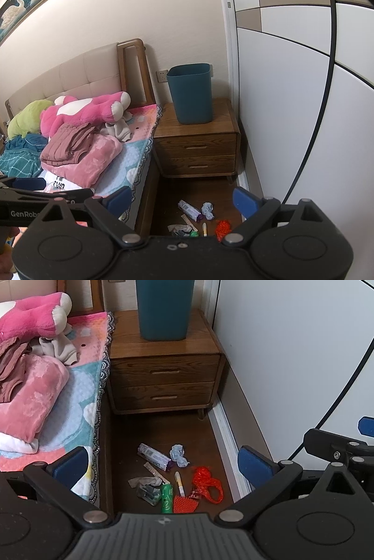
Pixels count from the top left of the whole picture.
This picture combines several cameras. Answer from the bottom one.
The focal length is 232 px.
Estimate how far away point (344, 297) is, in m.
0.320
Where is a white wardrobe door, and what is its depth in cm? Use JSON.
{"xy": [305, 342], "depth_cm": 47.6}
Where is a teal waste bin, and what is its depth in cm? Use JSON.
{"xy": [165, 300], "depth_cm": 76.7}
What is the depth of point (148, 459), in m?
1.024
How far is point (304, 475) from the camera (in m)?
0.082
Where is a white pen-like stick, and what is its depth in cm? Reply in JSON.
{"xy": [179, 484], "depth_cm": 96.1}
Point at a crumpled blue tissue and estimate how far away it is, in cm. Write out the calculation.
Location: (178, 455)
Opposite edges: (174, 445), (183, 468)
Apparent span = sqrt((183 - 174)**2 + (468 - 445)**2) = 25 px
True span ~ 11.2 cm
Distance from the camera = focal length * true span / apparent span = 232 * 11.2 / 25 = 103.9 cm
